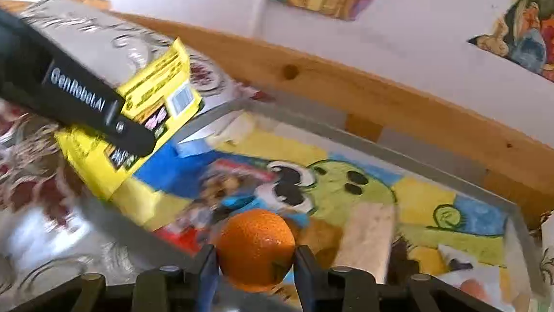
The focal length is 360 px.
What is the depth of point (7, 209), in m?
0.233
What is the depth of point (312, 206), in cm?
32.3
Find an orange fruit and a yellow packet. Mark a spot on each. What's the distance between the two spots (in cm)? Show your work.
Orange fruit: pixel (255, 243), depth ~ 13.1 cm
Yellow packet: pixel (159, 96), depth ~ 21.6 cm
Gap across the image ~ 9.3 cm
Depth gap = 21.6 - 13.1 = 8.5 cm
Distance = sqrt(gap across the image**2 + depth gap**2) = sqrt(9.3**2 + 8.5**2) = 12.6 cm
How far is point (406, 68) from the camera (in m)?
0.442
